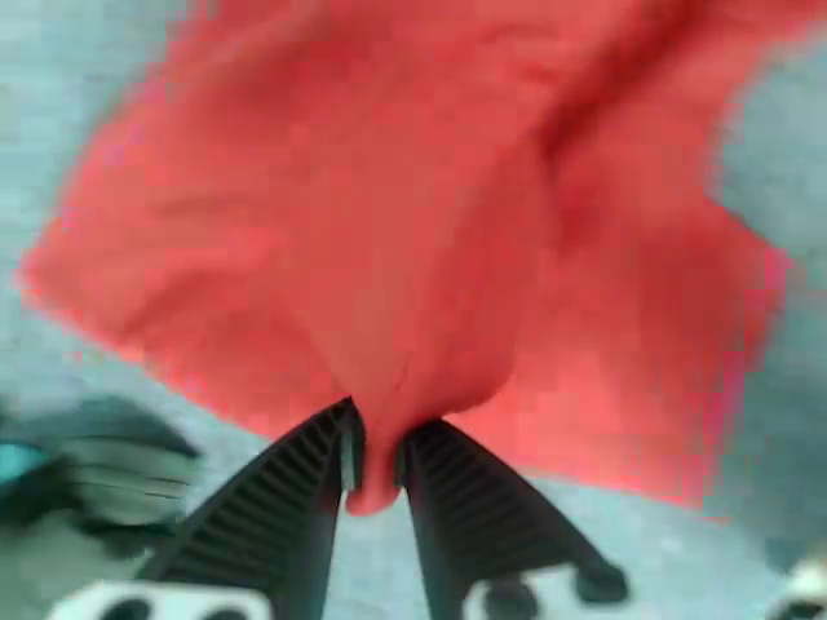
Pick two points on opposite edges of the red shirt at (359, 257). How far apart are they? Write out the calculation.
Physical size ≈ 28.2 cm
Edges: (23, 257), (783, 257)
Size in the image = 783 − 23 = 760 px
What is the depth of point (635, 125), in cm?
17.5
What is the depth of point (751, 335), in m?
0.199
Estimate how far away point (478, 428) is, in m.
0.212
